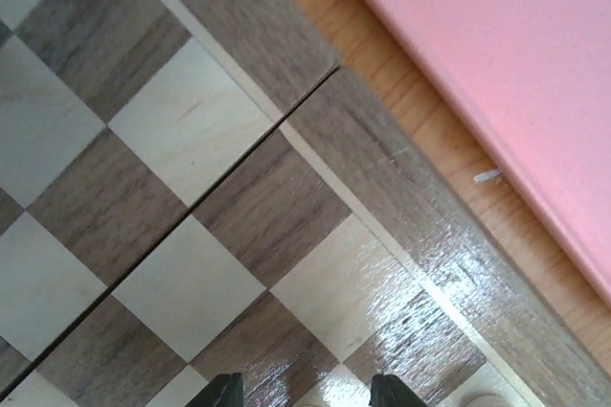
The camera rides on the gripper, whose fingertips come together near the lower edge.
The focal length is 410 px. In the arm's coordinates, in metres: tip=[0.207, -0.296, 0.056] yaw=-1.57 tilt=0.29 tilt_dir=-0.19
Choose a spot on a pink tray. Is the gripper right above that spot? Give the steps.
Pink tray: at (543, 75)
Going straight down, the gripper lands at: (305, 365)
Error right in the image ≈ 0.076 m
Error up in the image ≈ 0.084 m
Image right, in the arm's axes = (cos(yaw), sin(yaw)) = (cos(-1.57), sin(-1.57)) = (0.001, -1.000)
Image up, in the arm's axes = (-sin(yaw), cos(yaw)) = (1.000, 0.001)
Move = error right × image right + error up × image up = 0.076 × (0.001, -1.000) + 0.084 × (1.000, 0.001) = (0.084, -0.076) m
New position = tip + move = (0.207, -0.296) + (0.084, -0.076) = (0.291, -0.372) m
Length of the move = √(0.084² + (-0.076)²) = 0.113 m
Lined up (within 0.02 m)? 0.113 ≥ 0.02, so no
